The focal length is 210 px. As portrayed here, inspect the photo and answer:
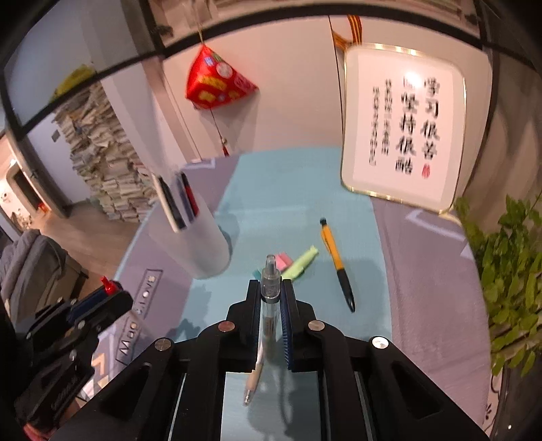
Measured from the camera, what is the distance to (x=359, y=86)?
0.232 meters

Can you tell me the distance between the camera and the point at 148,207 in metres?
1.127

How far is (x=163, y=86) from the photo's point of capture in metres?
0.502

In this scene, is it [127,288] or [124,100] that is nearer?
[127,288]

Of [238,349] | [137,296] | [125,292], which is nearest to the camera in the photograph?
[238,349]

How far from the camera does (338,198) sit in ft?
1.014

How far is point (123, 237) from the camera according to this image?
1.233 metres

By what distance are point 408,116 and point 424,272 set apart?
214 millimetres

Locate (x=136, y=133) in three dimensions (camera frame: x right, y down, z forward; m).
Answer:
(-0.503, -0.370, 0.608)

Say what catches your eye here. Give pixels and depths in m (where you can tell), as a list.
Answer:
- clear pen (269, 299)
- green highlighter (300, 263): 0.244 m
- orange-and-black pencil (335, 261): 0.241 m
- pink-and-teal eraser (283, 261): 0.251 m
- potted plant (508, 265)

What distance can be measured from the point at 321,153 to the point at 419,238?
0.258 meters

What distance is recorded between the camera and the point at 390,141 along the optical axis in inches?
9.71

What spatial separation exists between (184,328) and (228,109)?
61.3 centimetres

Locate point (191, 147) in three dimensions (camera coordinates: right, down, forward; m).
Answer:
(-0.293, -0.319, 0.705)

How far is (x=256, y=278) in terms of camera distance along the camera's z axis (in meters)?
0.254

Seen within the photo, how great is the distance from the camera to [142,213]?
3.956ft

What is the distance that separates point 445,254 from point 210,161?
51.0 cm

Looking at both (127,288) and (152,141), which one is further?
(152,141)
